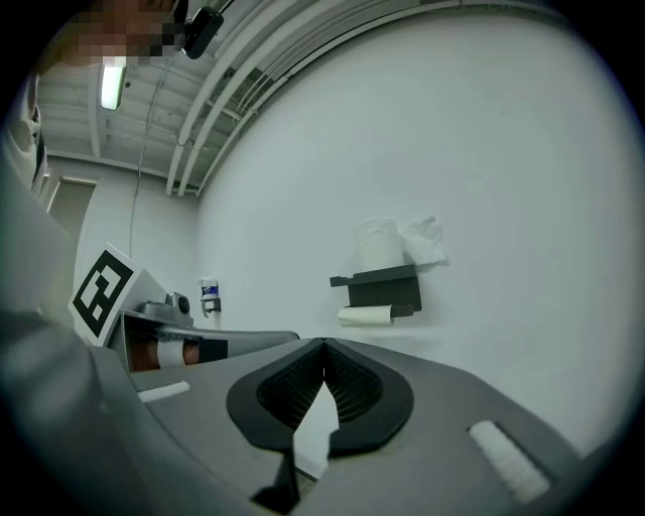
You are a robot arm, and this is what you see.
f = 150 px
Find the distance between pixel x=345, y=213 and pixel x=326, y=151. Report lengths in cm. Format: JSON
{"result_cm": 25.9}
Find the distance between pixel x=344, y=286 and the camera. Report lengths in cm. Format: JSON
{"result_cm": 39.4}
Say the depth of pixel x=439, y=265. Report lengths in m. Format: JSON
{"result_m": 0.270}
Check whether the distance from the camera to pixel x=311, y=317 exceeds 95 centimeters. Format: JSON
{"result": false}
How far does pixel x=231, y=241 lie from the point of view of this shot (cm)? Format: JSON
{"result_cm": 83.9}
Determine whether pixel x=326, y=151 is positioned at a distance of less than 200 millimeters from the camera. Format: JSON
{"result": false}
